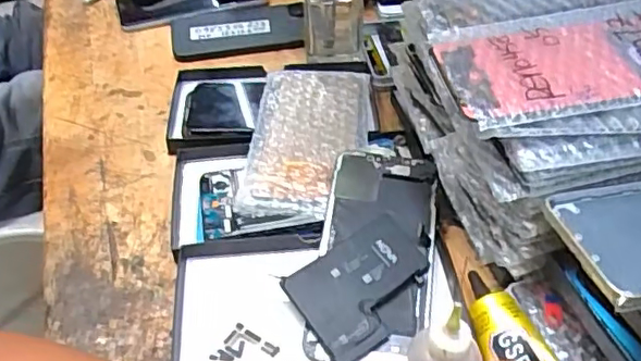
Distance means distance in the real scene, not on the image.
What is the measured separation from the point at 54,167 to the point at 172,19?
22.0cm

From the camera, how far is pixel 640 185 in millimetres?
368

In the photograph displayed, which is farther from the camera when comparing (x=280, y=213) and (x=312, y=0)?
(x=312, y=0)

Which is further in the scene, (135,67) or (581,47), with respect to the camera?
(135,67)

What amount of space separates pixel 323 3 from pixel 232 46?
11.6 cm

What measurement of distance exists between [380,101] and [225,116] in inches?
5.52

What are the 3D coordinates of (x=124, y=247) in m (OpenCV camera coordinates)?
(-0.140, 0.047, 0.452)

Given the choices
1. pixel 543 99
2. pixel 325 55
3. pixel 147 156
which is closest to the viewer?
pixel 543 99

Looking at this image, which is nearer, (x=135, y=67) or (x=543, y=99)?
(x=543, y=99)

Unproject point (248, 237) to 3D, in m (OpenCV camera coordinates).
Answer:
(-0.050, 0.039, 0.439)

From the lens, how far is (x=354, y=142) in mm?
492

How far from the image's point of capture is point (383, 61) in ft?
2.01

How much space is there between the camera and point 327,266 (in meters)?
0.41

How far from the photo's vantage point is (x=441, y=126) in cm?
46.7

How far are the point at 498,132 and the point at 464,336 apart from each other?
0.360 feet

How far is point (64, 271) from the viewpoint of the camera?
43.8cm

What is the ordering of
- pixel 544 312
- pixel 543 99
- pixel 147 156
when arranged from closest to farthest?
pixel 543 99
pixel 544 312
pixel 147 156

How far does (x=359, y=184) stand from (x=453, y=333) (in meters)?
0.17

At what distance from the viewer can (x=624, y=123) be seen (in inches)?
13.58

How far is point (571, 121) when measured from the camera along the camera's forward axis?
34.2 cm

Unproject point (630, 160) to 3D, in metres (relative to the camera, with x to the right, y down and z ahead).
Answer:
(0.172, -0.012, 0.356)

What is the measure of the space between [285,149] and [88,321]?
0.18 metres

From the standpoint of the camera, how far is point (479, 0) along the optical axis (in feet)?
1.40
